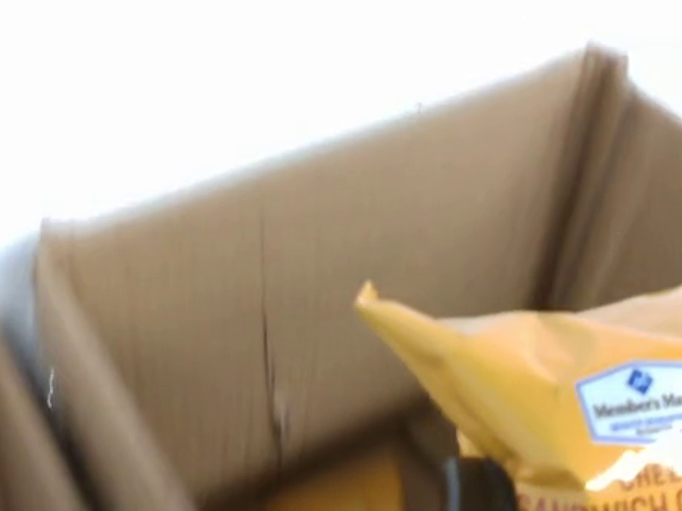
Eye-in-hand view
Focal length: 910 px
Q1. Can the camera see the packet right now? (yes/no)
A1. Yes.

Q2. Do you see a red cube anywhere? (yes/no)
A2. No.

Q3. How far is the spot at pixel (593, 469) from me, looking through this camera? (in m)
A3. 0.088

